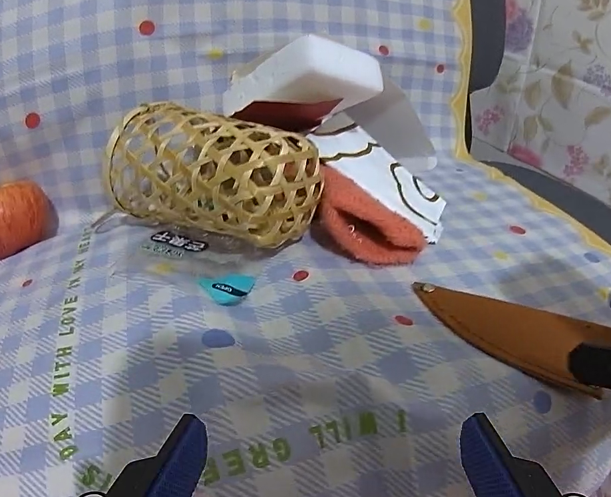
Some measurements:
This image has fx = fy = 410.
- camera-to-apple near 8,217 distance: 11.1 inches
- camera depth of the point at 64,388: 6.7 inches
- farther from viewpoint the woven bamboo basket near 213,174 vs the point at 526,246: the point at 526,246
- more distant: the point at 478,487 or the point at 118,395: the point at 118,395
